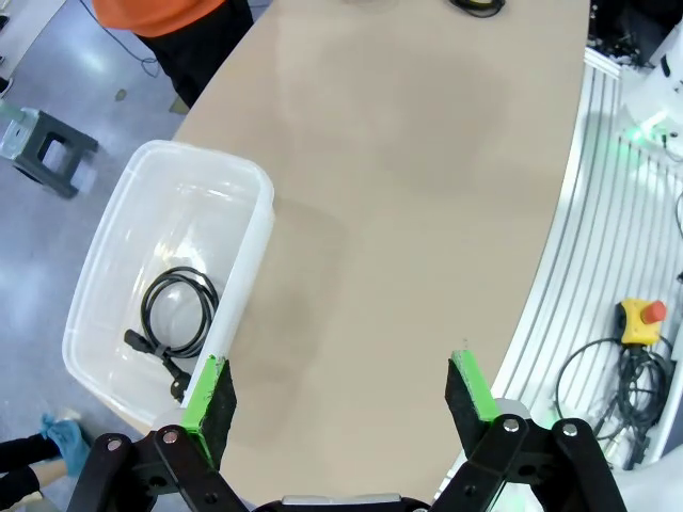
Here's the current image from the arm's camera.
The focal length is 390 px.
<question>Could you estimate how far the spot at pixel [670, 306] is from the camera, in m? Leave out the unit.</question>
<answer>0.589</answer>
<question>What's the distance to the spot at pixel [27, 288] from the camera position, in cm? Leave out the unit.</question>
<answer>156.4</answer>
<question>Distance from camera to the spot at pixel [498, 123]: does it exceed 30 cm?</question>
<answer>yes</answer>
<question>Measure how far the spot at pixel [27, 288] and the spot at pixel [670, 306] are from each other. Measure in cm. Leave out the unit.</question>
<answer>253.6</answer>
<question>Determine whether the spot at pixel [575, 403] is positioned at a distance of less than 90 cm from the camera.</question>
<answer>yes</answer>
